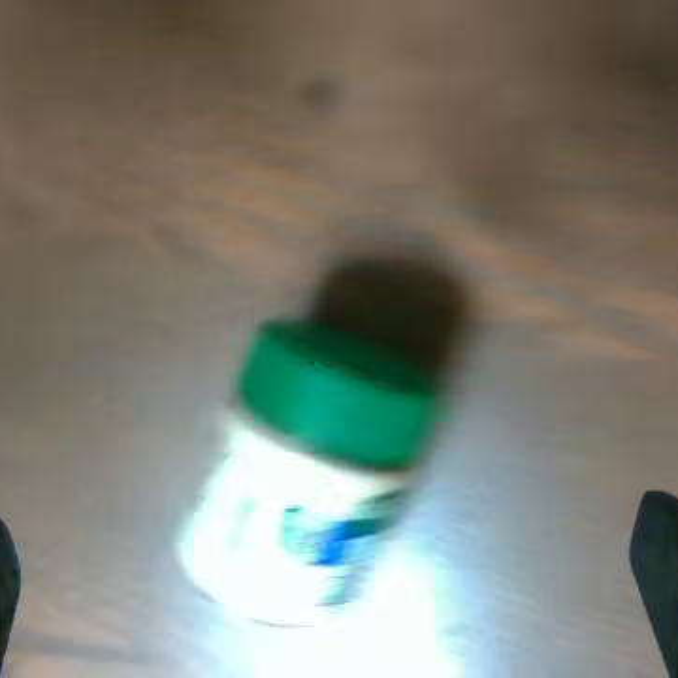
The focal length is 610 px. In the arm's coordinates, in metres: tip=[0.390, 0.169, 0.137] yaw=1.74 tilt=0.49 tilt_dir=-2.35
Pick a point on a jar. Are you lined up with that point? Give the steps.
Jar: pixel (334, 407)
Where the gripper would land: (406, 439)
Error right in the picture: about -0.020 m
Error up in the picture: about 0.010 m
Picture right, in the arm's axes = (cos(yaw), sin(yaw)) = (cos(1.74), sin(1.74)) = (-0.168, 0.986)
Picture up, in the arm's axes = (-sin(yaw), cos(yaw)) = (-0.986, -0.168)
Move = error right * picture right + error up * picture up = -0.020 * (-0.168, 0.986) + 0.010 * (-0.986, -0.168) = (-0.007, -0.021) m
Target = tip + move = (0.390, 0.169) + (-0.007, -0.021) = (0.383, 0.148) m
Length of the move = sqrt((-0.007)^2 + (-0.021)^2) = 0.022 m
Lined up (within 0.02 m)? 0.022 >= 0.02, so no
